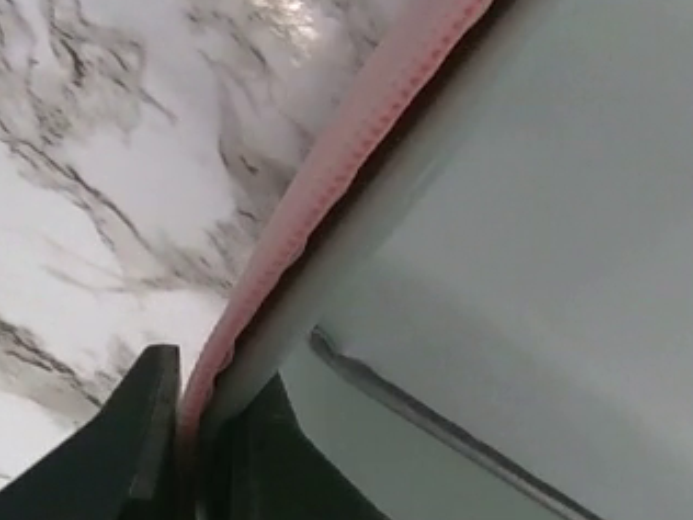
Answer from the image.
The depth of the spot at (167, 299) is twenty-one centimetres.
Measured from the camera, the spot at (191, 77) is eighteen centimetres away.
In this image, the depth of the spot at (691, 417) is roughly twenty centimetres.
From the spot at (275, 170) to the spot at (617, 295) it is eight centimetres.
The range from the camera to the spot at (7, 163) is nineteen centimetres.
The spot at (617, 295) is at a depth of eighteen centimetres.
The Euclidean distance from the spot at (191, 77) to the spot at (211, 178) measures two centimetres.
